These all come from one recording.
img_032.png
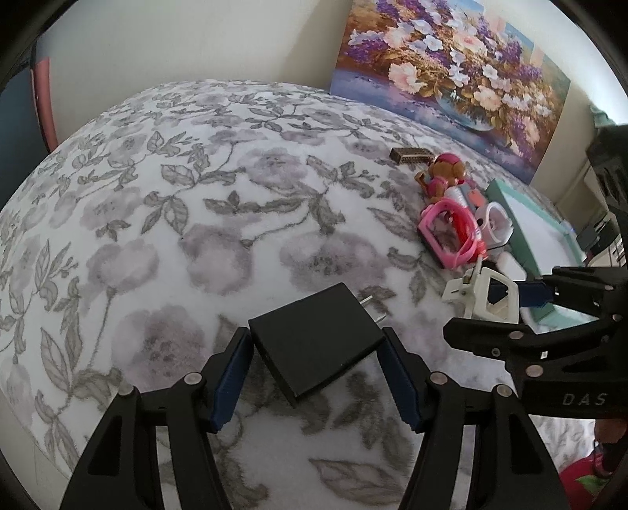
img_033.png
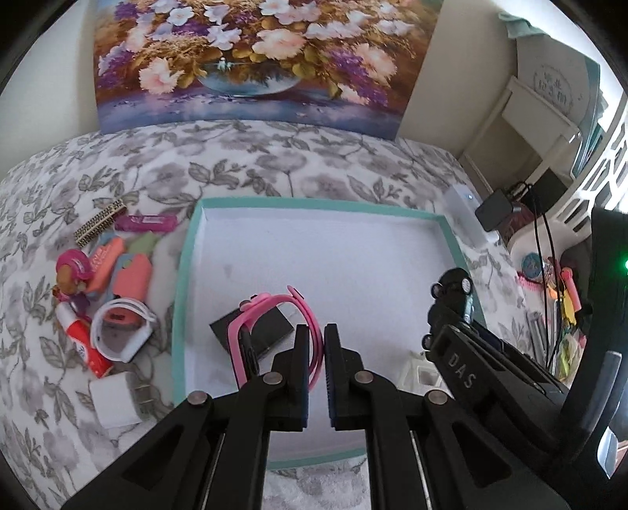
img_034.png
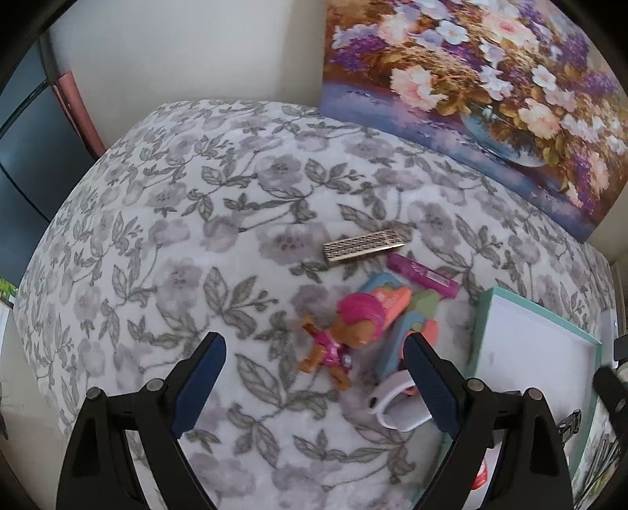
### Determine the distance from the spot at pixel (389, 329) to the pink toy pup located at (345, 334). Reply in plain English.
7.0 cm or so.

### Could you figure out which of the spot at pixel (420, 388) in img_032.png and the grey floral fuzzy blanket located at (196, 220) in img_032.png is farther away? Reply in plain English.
The farther one is the grey floral fuzzy blanket located at (196, 220) in img_032.png.

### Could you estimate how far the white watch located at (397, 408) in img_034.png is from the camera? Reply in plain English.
Somewhere near 17.5 cm.

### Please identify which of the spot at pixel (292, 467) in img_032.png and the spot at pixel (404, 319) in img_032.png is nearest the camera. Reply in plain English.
I'd say the spot at pixel (292, 467) in img_032.png.

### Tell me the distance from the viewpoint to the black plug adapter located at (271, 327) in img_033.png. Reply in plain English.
About 17.2 cm.

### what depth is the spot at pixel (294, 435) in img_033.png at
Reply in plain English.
It's 15.9 cm away.

